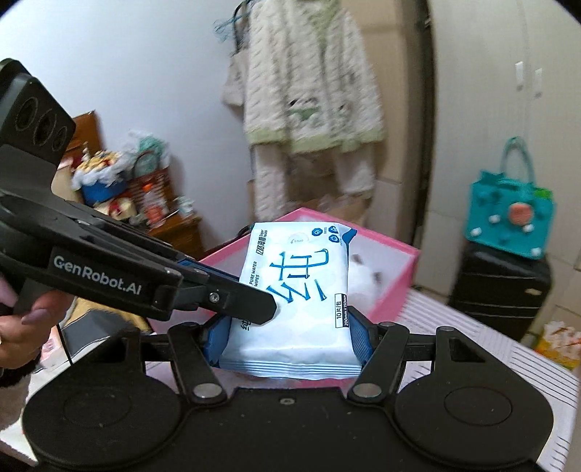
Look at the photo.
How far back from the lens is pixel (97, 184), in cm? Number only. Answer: 82.5
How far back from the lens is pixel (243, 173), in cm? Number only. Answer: 145.4
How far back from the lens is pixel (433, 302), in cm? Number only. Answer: 36.4
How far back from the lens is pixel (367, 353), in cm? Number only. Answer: 10.7
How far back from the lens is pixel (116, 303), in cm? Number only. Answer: 7.3
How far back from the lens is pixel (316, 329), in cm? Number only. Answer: 13.6
